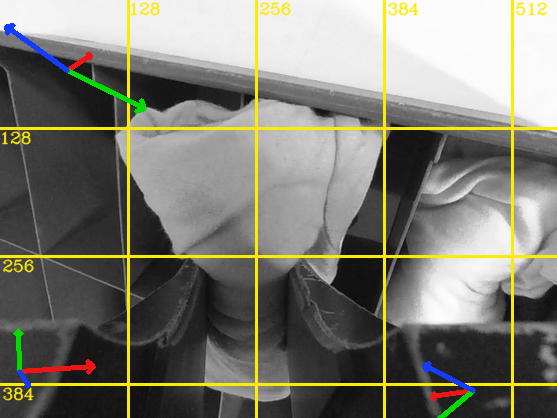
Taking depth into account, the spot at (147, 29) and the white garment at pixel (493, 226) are 19.9 cm apart.
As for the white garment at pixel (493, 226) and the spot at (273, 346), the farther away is the white garment at pixel (493, 226).
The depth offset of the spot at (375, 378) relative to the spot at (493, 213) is -12.4 cm.
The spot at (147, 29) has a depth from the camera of 19.9 cm.
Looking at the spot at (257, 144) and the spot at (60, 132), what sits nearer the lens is the spot at (257, 144).
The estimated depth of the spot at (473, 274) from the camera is 17.9 cm.
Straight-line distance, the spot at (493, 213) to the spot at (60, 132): 22.8 cm.
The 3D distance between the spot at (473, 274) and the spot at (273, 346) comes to 10.6 cm.
